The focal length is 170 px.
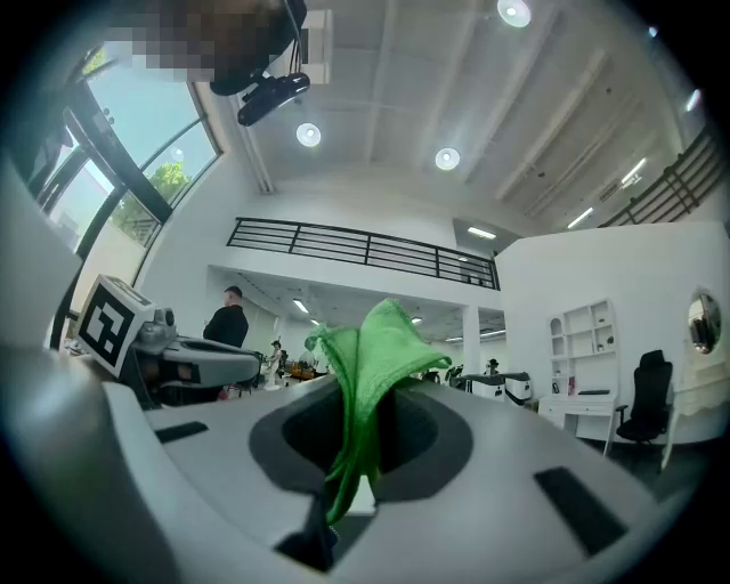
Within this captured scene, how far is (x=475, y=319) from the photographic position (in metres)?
2.866

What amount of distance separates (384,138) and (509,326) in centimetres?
500.9

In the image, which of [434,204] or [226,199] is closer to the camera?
[226,199]

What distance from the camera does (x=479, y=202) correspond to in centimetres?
406.6

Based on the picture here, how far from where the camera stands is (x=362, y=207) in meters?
3.762

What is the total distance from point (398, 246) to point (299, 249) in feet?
6.466

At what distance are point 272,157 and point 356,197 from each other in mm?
2743

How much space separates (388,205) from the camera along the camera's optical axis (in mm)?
3834

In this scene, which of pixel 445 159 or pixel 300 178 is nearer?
pixel 445 159

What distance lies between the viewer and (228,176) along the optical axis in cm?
256.9

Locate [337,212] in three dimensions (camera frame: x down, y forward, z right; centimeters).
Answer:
(-173.7, 364.9, -64.0)

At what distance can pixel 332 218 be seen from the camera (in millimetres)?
3594

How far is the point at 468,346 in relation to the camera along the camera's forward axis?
2.753 metres

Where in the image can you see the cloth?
(370, 343)

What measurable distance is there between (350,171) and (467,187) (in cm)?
339.0

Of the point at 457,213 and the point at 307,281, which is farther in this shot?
the point at 457,213

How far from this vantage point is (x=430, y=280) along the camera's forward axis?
3039mm

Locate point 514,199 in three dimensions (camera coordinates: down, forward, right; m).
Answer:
(-2.814, 3.938, 4.640)
